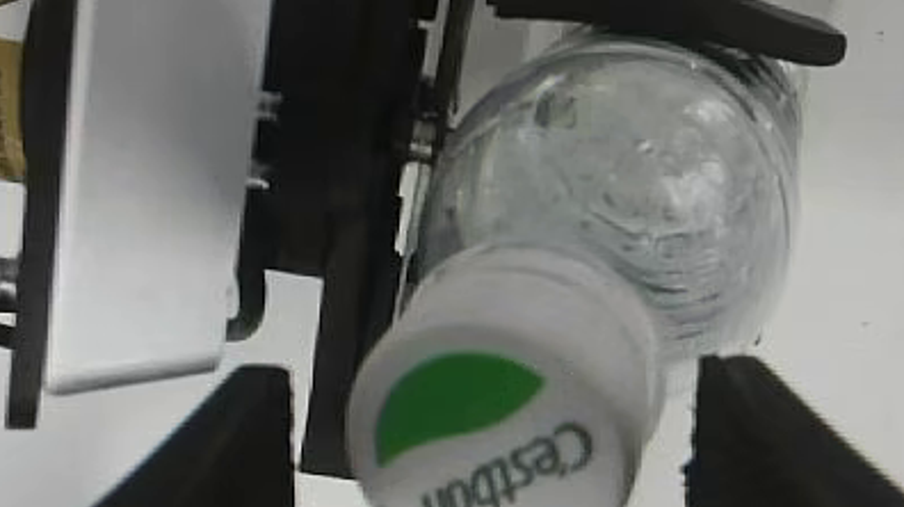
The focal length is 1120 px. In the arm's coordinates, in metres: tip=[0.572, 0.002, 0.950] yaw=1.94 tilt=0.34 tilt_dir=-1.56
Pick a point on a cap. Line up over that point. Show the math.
Cap: at (494, 446)
Spot straight below the gripper: (497, 440)
Offset right in the image ≈ 0.000 m
Offset up in the image ≈ 0.000 m
Image right, in the arm's axes = (cos(yaw), sin(yaw)) = (cos(1.94), sin(1.94)) = (-0.361, 0.933)
Image up, in the arm's axes = (-sin(yaw), cos(yaw)) = (-0.933, -0.361)
Move = offset right × image right + offset up × image up = 0.000 × (-0.361, 0.933) + 0.000 × (-0.933, -0.361) = (0.000, 0.000) m
New position = tip + move = (0.572, 0.002) + (0.000, 0.000) = (0.572, 0.002) m
Length of the move = √(0.000² + 0.000²) = 0.000 m
Lined up to begin with (within 0.02 m)? 0.000 < 0.02, so yes
